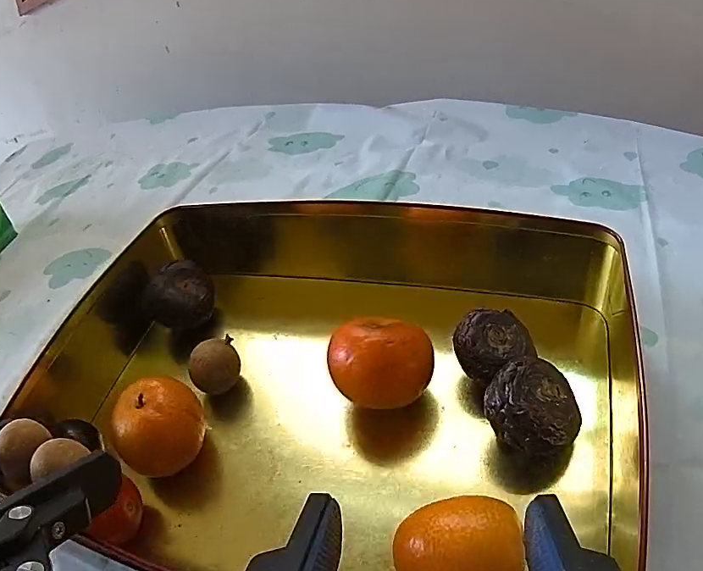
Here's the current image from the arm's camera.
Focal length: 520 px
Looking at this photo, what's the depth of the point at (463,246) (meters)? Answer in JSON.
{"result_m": 0.240}
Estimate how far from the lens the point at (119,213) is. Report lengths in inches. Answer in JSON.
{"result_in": 16.1}
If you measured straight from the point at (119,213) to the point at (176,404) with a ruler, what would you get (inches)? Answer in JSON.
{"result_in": 10.6}
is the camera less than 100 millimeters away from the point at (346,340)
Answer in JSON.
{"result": false}
